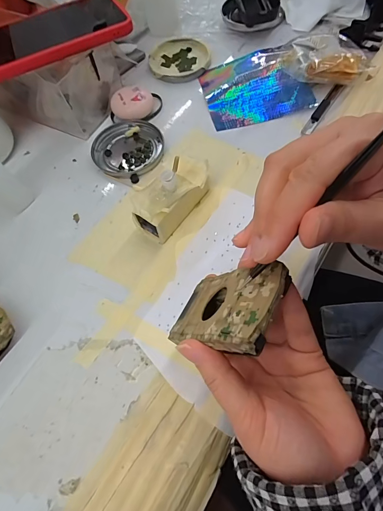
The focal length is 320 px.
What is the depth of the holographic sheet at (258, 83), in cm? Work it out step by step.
Opposite edges: (210, 116), (310, 85)
Physical size ≈ 12.9 cm
Size in pixels = √((310 − 210)² + (116 − 85)²) = 105 px
Depth = focal length × physical size / size in pixels = 320 × 12.9 / 105 = 39.3 cm
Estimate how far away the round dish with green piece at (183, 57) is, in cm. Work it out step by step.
Opposite edges: (148, 60), (210, 60)
Physical size ≈ 8.3 cm
Size in pixels = 210 − 148 = 62 px
Depth = focal length × physical size / size in pixels = 320 × 8.3 / 62 = 42.8 cm
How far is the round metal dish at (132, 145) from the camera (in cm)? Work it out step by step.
Opposite edges: (90, 149), (163, 149)
Physical size ≈ 8.2 cm
Size in pixels = 163 − 90 = 73 px
Depth = focal length × physical size / size in pixels = 320 × 8.2 / 73 = 35.9 cm
